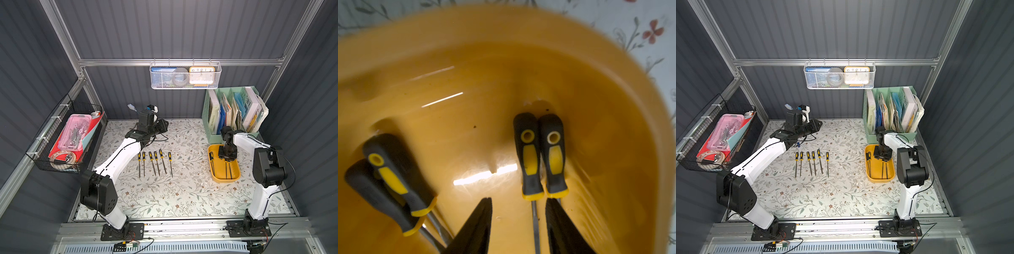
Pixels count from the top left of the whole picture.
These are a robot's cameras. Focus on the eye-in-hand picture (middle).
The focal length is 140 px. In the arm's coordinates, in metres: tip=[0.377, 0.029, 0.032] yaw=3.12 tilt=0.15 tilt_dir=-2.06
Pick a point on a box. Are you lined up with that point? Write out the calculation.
Box: pixel (478, 76)
Where the gripper would land: (520, 193)
Gap right in the picture ≈ -0.026 m
Gap up in the picture ≈ 0.076 m
Picture right, in the arm's axes = (cos(yaw), sin(yaw)) = (cos(3.12), sin(3.12)) = (-1.000, 0.022)
Picture up, in the arm's axes = (-sin(yaw), cos(yaw)) = (-0.022, -1.000)
Move = gap right · picture right + gap up · picture up = -0.026 · (-1.000, 0.022) + 0.076 · (-0.022, -1.000) = (0.024, -0.077) m
Goal = tip + move = (0.377, 0.029) + (0.024, -0.077) = (0.401, -0.048) m
Distance to move = √(0.024² + (-0.077)²) = 0.081 m
Lined up (within 0.02 m)? 0.081 ≥ 0.02, so no
